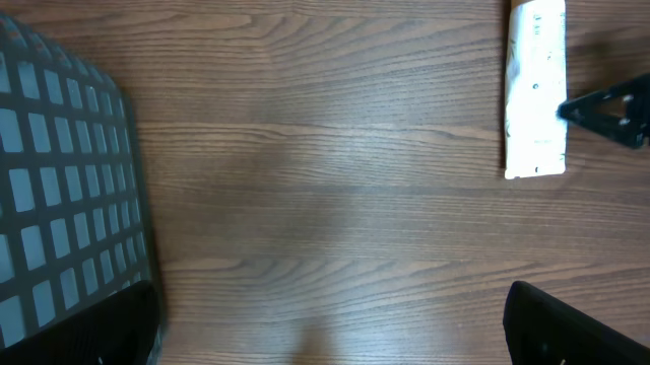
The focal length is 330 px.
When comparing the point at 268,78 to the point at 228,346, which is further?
the point at 228,346

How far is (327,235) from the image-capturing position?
0.40 m

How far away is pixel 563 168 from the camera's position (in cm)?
37.9

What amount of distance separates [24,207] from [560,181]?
50.5 centimetres

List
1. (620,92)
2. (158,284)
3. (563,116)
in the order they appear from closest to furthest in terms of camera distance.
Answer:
(620,92), (563,116), (158,284)

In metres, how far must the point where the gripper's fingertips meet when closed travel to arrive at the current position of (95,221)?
0.26

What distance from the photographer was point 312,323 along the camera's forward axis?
0.41 meters

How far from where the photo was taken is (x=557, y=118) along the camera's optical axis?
1.216ft

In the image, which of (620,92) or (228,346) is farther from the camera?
(228,346)

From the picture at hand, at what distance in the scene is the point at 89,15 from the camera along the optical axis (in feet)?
1.23

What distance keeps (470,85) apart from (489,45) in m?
0.05

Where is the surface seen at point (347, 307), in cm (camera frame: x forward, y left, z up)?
(40.6, -2.6, -15.3)

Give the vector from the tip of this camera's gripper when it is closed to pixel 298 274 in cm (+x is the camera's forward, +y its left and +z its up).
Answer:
(30.7, 3.4, -7.7)

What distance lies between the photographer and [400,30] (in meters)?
0.38

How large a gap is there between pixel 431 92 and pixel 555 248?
24.5 cm

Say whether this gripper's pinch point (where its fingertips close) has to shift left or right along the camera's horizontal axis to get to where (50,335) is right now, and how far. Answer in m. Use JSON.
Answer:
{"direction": "left", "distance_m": 0.052}

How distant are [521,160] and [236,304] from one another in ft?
1.25

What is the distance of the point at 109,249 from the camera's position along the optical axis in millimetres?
285

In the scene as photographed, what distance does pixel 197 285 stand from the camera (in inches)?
15.87

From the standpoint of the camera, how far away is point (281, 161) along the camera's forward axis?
390 mm

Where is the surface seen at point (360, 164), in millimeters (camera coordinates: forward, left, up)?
(390, -39, 22)

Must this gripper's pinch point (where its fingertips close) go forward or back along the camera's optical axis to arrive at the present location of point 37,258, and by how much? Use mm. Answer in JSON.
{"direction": "forward", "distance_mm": 111}

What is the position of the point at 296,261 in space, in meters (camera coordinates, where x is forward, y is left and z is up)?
(0.401, 0.037, -0.094)

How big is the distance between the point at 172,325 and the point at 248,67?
0.33 meters

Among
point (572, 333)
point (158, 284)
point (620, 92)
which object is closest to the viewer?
point (572, 333)

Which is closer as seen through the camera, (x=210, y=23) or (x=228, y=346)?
(x=210, y=23)

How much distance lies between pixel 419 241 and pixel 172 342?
0.33m
